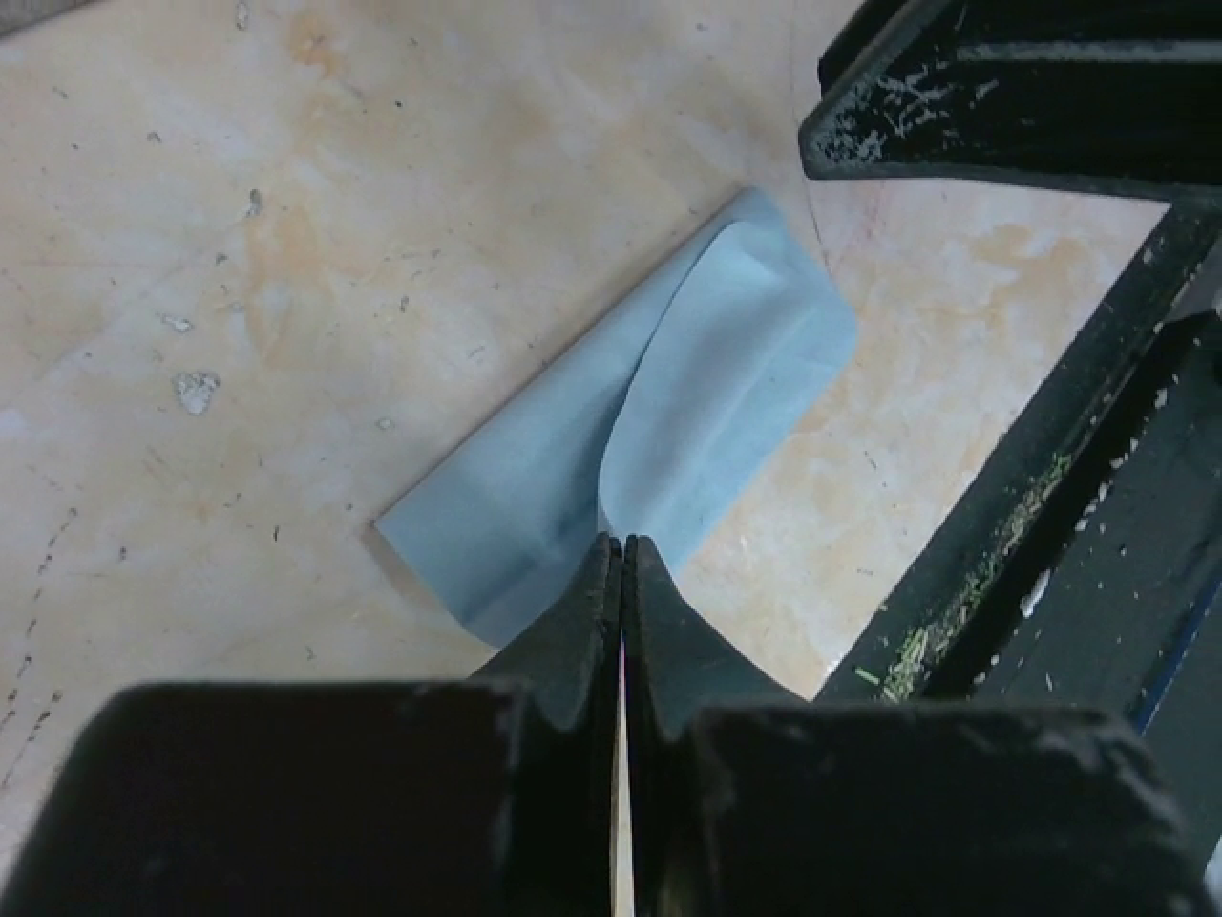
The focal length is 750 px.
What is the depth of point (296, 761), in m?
0.03
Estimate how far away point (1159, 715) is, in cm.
25.0
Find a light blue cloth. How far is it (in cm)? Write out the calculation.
Position in the image: (646, 428)
Edge pixels: (564, 355), (714, 523)
Size in the image = √((714 − 564)² + (523 − 355)²) = 225 px
Physical size ≈ 5.8 cm
Distance from the camera = focal length × physical size / size in the image = 750 × 5.8 / 225 = 19.3 cm
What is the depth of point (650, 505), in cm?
18.3
